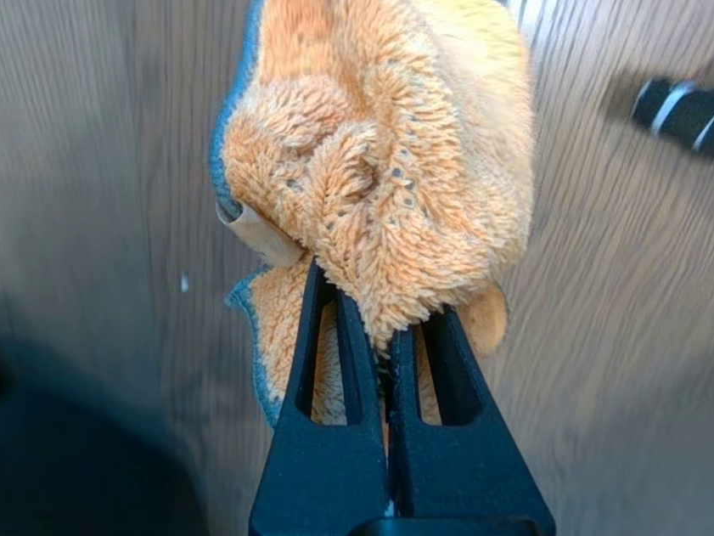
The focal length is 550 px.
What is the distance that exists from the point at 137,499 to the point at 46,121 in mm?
297

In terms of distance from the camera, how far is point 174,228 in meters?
0.417

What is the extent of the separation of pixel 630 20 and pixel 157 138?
32.7 centimetres

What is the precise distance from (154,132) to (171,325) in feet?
0.530

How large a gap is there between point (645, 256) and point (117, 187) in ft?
1.352

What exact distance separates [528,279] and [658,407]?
19.6cm

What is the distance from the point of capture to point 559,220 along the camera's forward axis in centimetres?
42.5

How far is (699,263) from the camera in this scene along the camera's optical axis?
449 mm

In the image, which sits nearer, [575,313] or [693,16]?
[693,16]

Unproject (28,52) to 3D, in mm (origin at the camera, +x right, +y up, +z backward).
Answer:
(-223, 146, -356)

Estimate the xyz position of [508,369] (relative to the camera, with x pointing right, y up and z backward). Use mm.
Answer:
(131, -88, -485)

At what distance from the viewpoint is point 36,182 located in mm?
396

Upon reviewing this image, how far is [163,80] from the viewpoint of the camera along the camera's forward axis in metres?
0.369

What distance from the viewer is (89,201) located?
0.404 metres

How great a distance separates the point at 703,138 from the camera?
338 mm

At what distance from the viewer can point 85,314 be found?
44.5cm

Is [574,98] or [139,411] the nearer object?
[574,98]

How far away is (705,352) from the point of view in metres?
0.490

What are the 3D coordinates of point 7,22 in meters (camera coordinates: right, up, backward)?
(-0.232, 0.163, -0.348)

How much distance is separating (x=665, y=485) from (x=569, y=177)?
1.169 feet
